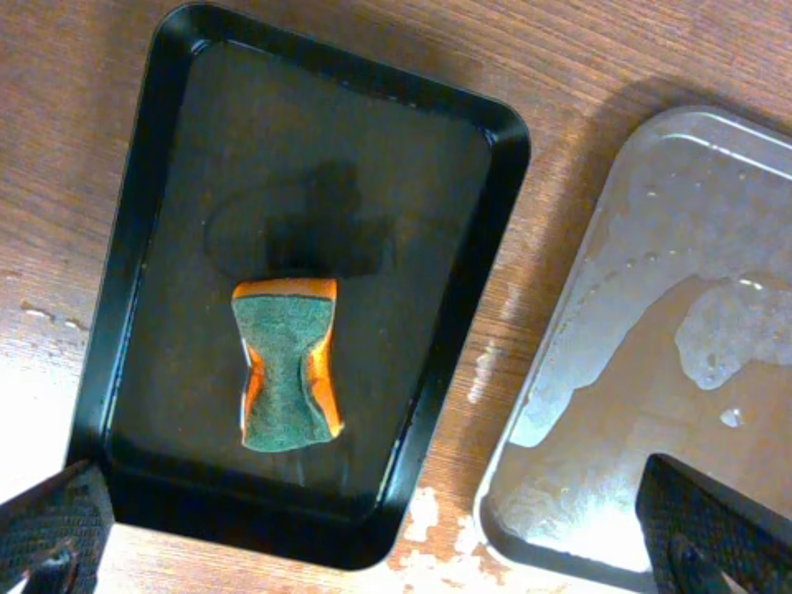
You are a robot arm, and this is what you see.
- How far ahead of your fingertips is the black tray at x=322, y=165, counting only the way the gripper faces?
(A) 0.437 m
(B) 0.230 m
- B
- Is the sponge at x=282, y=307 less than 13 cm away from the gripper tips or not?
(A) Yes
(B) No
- B
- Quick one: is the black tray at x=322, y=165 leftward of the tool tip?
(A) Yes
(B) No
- A
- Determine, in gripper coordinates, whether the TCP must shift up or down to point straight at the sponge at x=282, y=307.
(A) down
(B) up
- A
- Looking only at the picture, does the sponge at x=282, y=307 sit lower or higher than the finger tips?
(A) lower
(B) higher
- B
